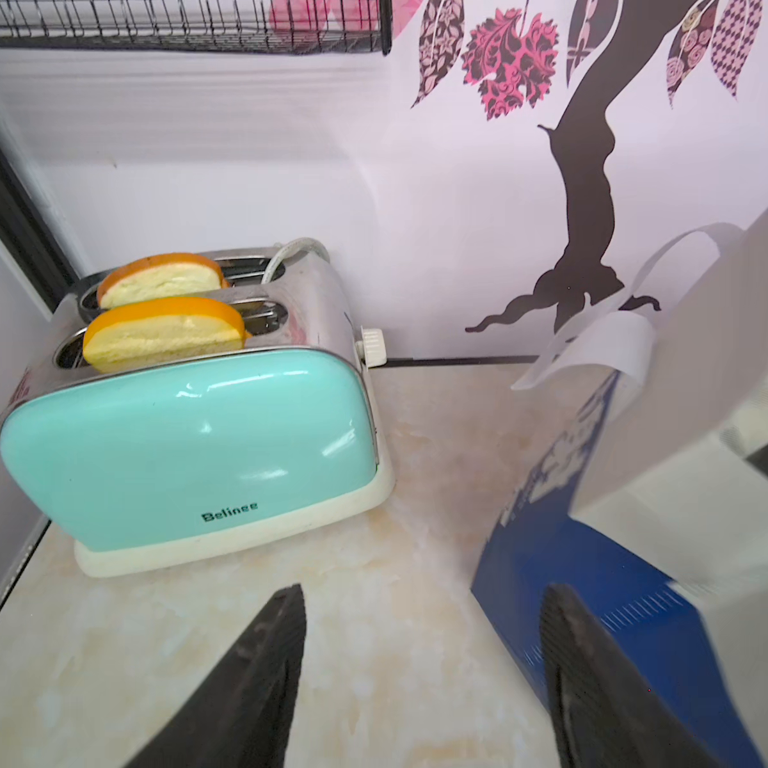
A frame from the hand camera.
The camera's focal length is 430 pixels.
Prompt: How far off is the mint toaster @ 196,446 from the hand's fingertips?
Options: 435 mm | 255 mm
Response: 255 mm

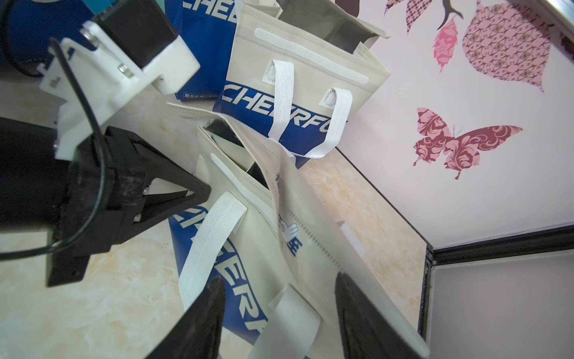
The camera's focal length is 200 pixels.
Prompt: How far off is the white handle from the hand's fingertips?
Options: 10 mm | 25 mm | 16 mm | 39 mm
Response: 39 mm

